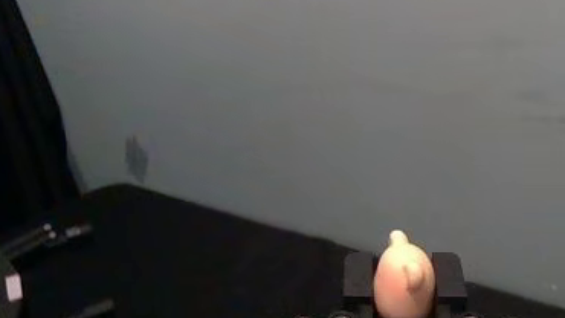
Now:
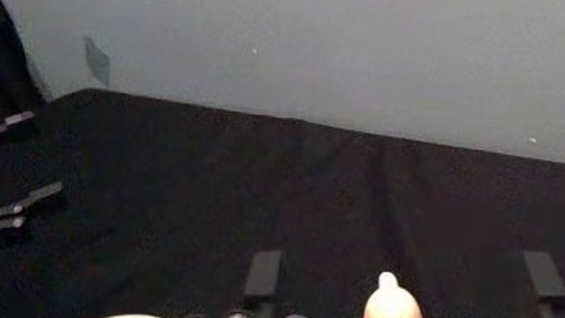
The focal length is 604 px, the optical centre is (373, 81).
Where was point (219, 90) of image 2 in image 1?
[252, 201]
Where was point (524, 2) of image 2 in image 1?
[551, 159]
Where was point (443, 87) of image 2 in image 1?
[470, 226]
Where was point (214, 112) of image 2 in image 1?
[245, 222]
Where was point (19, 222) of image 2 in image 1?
out of view
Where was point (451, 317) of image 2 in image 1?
out of view
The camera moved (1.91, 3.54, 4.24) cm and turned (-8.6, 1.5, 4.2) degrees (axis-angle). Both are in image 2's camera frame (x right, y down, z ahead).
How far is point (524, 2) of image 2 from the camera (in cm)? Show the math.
In image 1: (551, 159)
Lens distortion: small
Without the rotation = (551, 159) rotated by (8.6, -1.5, -4.2) degrees = (535, 55)
Shift in y = 55 - 2 = 53 px
Pixels from centre = 55 - 81 = -26 px
Depth = (focal length * move down - pixels from centre * move ahead) / shift = (604 * 3.54 - (-26) * 4.24) / 53 = (2138.16 - (-110.24)) / 53 = 2248.4 / 53 = 42.4 cm
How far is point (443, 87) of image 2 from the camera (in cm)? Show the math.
In image 1: (470, 226)
Lens distortion: small
Without the rotation = (470, 226) rotated by (8.6, -1.5, -4.2) degrees = (459, 126)
Shift in y = 126 - 87 = 39 px
Pixels from centre = 126 - 81 = 45 px
Depth = (focal length * move down - pixels from centre * move ahead) / shift = (604 * 3.54 - 45 * 4.24) / 39 = (2138.16 - 190.8) / 39 = 1947.36 / 39 = 49.9 cm
